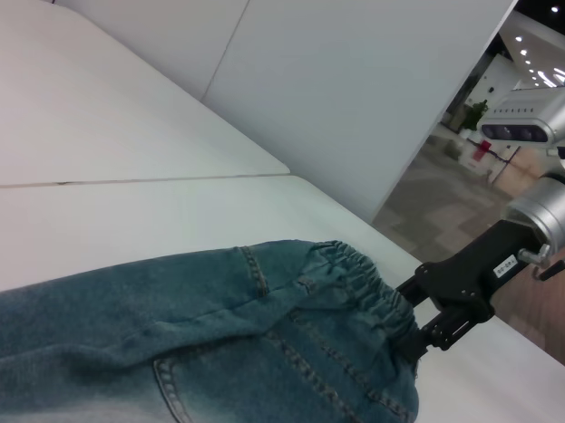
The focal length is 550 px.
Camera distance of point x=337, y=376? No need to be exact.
0.42 meters

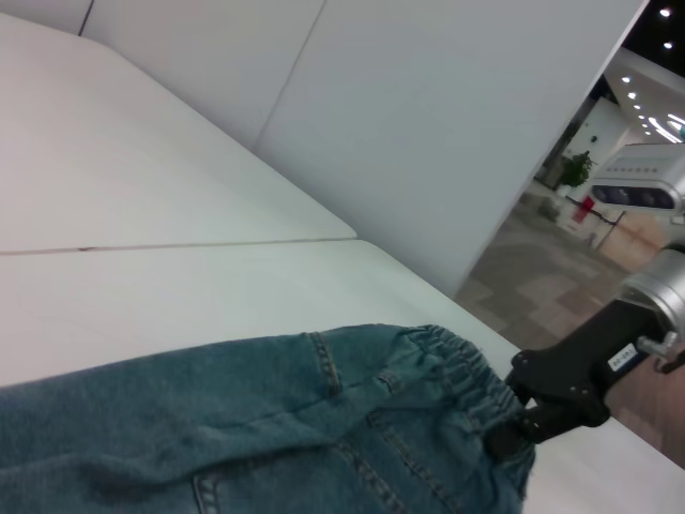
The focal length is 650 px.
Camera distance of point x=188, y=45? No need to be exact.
1.06 meters

